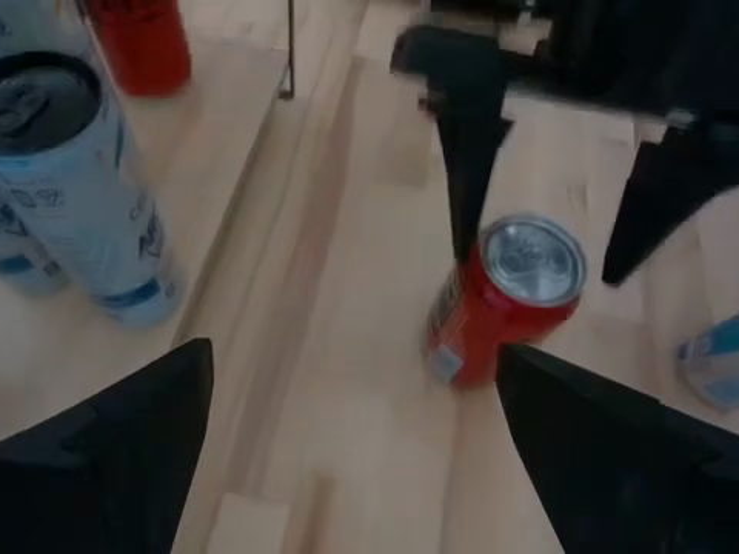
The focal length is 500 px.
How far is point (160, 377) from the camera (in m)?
0.082
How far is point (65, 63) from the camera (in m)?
0.194
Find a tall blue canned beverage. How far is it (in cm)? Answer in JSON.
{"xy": [37, 117], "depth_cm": 18.2}
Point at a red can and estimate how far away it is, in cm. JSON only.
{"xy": [140, 33], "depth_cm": 34.8}
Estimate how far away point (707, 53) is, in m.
0.156
